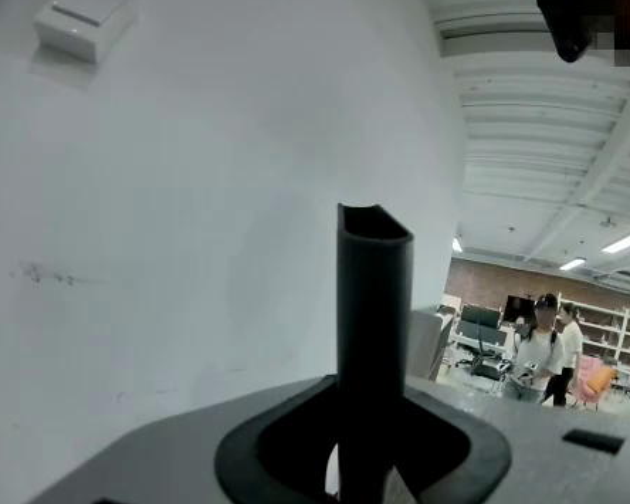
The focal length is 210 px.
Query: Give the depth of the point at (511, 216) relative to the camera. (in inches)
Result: The point at (511, 216) sits 106.1 inches from the camera.
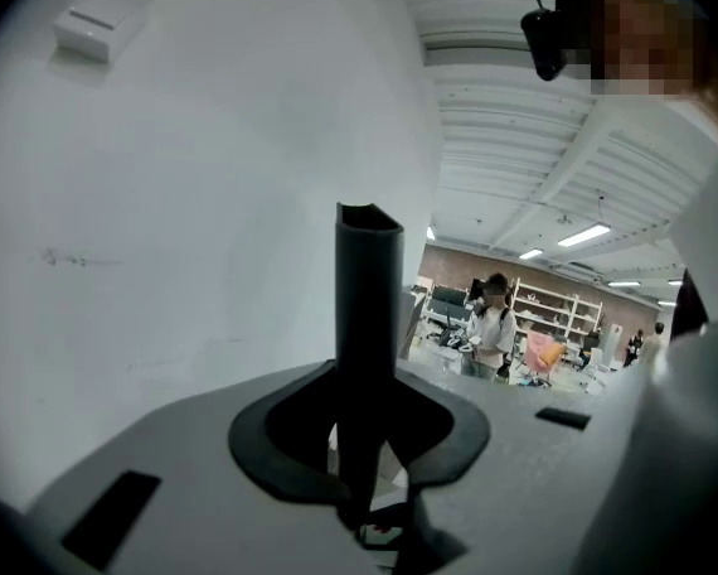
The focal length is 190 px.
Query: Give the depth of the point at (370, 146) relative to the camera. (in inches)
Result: The point at (370, 146) sits 20.9 inches from the camera.
